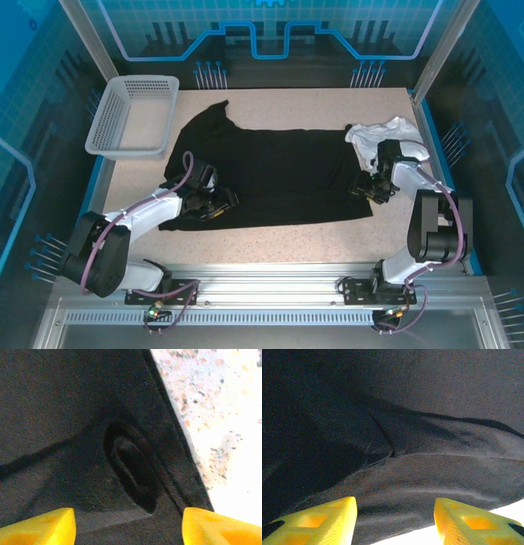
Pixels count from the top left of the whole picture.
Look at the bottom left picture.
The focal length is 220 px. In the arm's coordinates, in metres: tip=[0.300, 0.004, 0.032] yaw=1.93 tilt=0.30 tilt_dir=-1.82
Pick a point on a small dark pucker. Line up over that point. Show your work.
Small dark pucker: at (133, 469)
Where the gripper would land: (137, 496)
Offset right in the picture ≈ -0.003 m
Offset up in the picture ≈ 0.013 m
Picture right, in the arm's axes = (cos(yaw), sin(yaw)) = (cos(1.93), sin(1.93)) = (-0.352, 0.936)
Picture up, in the arm's axes = (-sin(yaw), cos(yaw)) = (-0.936, -0.352)
Move = offset right × picture right + offset up × picture up = -0.003 × (-0.352, 0.936) + 0.013 × (-0.936, -0.352) = (-0.011, -0.007) m
New position = tip + move = (0.300, 0.004) + (-0.011, -0.007) = (0.289, -0.003) m
Length of the move = √((-0.011)² + (-0.007)²) = 0.013 m
Already lined up (within 0.02 m)? 0.013 < 0.02, so yes
